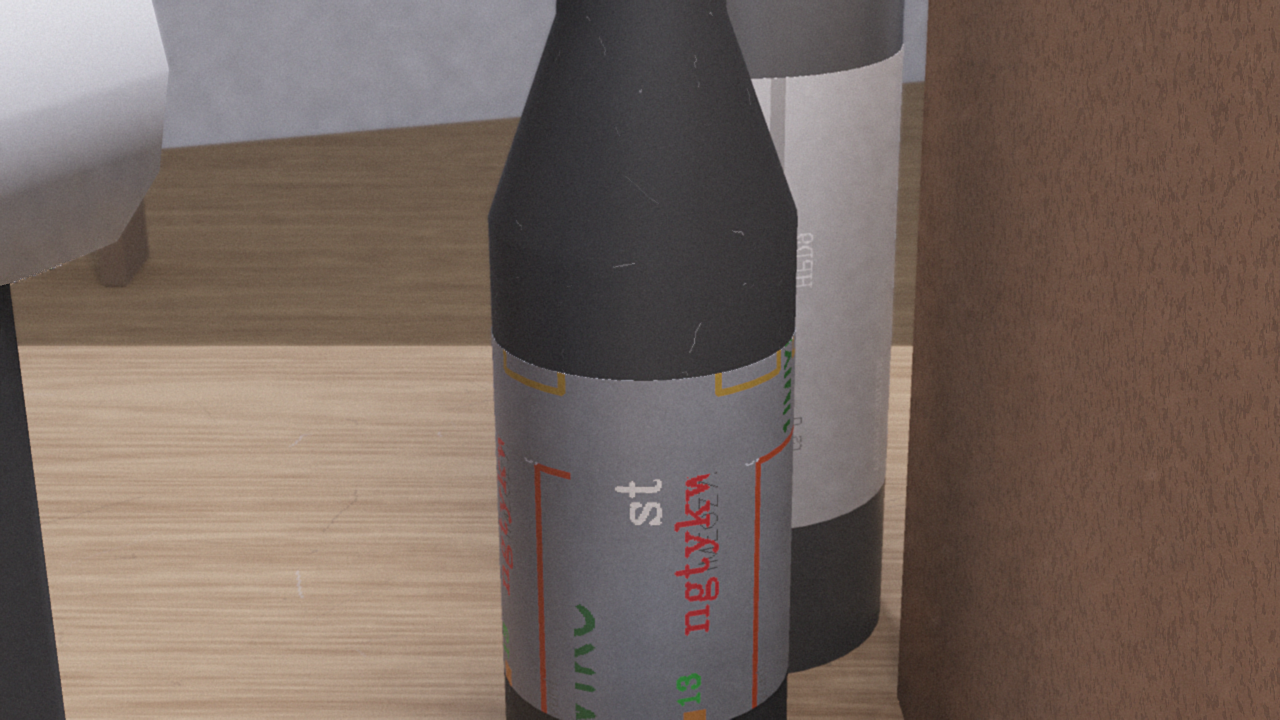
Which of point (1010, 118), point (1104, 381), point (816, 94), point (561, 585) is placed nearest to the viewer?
point (1104, 381)

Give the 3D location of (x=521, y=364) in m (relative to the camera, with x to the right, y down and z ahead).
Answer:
(-0.022, 0.001, 0.381)

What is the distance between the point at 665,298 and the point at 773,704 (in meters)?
0.098

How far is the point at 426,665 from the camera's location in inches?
19.77

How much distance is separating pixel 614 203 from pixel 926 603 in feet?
0.439

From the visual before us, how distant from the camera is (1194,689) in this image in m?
0.255

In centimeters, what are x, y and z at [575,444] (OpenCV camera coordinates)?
(-1.2, 1.6, 37.8)

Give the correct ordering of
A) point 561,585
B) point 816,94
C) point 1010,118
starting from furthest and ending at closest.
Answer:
1. point 816,94
2. point 561,585
3. point 1010,118

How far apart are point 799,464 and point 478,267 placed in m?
2.759

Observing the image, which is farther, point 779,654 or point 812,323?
point 812,323

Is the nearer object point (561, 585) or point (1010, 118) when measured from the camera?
point (1010, 118)

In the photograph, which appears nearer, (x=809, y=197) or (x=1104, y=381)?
(x=1104, y=381)

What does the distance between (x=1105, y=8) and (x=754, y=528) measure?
0.139 metres

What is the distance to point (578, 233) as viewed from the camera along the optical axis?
364mm

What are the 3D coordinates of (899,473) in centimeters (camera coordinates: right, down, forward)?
(7.8, 3.4, 60.7)

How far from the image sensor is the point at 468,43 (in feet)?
13.167

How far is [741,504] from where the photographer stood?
0.387 m

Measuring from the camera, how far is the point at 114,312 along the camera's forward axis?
3032mm

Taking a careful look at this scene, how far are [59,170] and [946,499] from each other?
0.223m

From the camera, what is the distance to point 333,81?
12.973 ft

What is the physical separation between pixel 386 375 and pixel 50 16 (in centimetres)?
44.4

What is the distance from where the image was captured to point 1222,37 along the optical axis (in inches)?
9.39

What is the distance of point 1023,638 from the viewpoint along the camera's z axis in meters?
0.350
